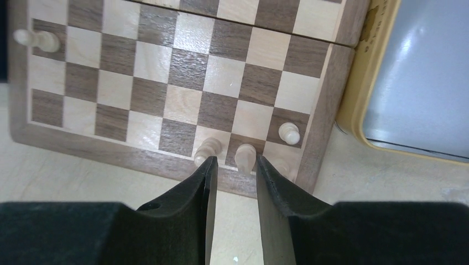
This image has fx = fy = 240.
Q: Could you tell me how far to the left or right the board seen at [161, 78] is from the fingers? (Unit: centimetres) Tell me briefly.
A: Approximately 6.4 cm left.
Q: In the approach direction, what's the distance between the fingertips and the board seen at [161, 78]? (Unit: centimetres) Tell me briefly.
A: 8.3 cm along the approach axis.
